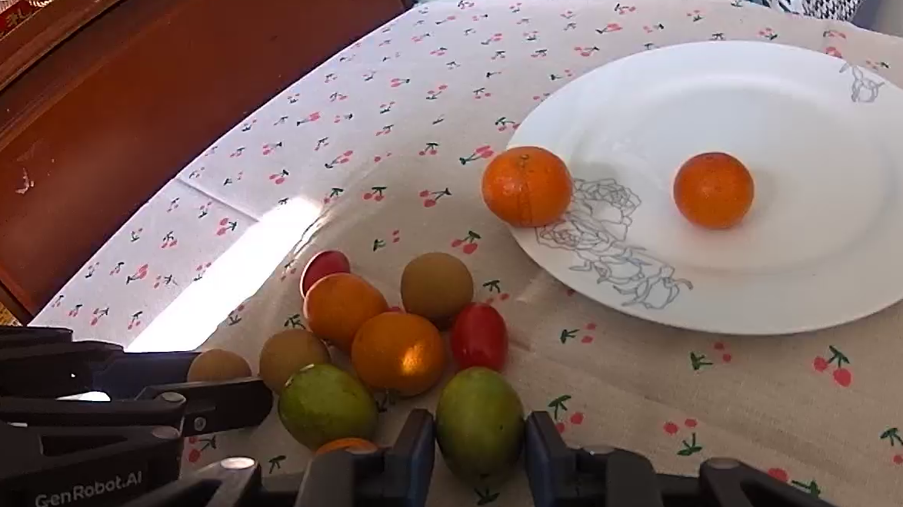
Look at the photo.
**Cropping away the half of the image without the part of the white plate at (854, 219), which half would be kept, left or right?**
right

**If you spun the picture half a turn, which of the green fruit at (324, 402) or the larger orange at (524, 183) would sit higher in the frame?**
the green fruit

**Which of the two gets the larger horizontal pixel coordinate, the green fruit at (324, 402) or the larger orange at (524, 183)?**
the larger orange

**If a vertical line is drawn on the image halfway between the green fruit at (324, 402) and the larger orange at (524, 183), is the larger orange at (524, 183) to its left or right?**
right

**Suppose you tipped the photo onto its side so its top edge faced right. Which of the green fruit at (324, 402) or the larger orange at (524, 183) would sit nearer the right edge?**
the larger orange

